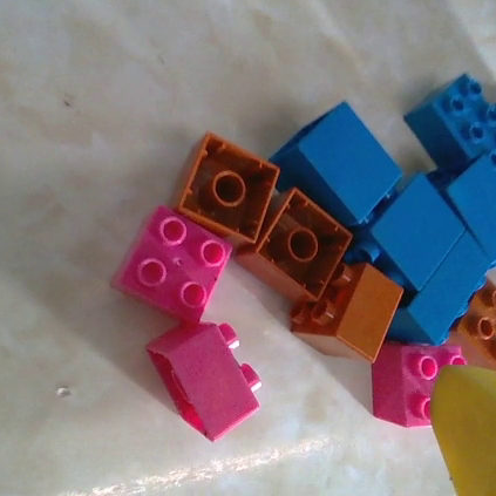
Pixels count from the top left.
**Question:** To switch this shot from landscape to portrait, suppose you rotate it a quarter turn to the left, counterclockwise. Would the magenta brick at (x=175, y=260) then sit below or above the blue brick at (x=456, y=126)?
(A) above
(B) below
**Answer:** (B)

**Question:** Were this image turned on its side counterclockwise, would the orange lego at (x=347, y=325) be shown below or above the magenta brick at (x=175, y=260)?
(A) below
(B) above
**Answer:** (B)

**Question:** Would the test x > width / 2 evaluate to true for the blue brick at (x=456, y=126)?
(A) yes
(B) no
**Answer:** (A)

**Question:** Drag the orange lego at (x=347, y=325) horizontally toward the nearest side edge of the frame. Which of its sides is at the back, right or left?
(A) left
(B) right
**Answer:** (A)

